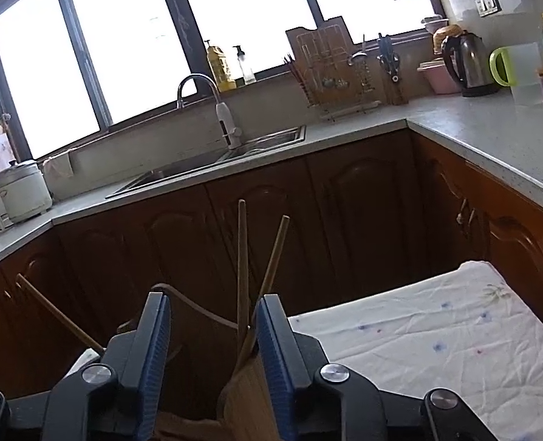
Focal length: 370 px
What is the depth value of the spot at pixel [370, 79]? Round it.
The distance from the camera to the spot at pixel [370, 79] is 4 feet.
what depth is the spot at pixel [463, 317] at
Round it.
The spot at pixel [463, 317] sits 1 foot from the camera.
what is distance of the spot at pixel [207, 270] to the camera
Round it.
The depth of the spot at pixel [207, 270] is 4 feet.
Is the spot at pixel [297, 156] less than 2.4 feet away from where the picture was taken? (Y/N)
N.
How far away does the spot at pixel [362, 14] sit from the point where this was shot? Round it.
From the lens, the spot at pixel [362, 14] is about 5 feet away.
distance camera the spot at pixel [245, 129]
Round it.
The camera sees the spot at pixel [245, 129] at a depth of 5 feet.
